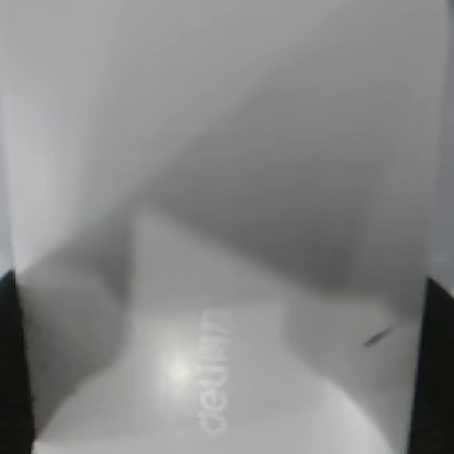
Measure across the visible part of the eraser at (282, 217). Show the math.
Physical size ~ 6.1 cm
Edge pixels: (11, 217), (431, 217)
Size in pixels = 431 - 11 = 420 px
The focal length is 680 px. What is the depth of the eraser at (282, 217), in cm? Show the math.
Distance from the camera = focal length * physical size / size in pixels = 680 * 6.1 / 420 = 9.9 cm
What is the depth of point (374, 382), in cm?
10.7
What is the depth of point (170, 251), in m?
0.10
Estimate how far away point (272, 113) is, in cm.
9.5
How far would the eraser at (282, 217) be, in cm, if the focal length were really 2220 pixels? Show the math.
Distance from the camera = focal length * physical size / size in pixels = 2220 * 6.1 / 420 = 32.2 cm
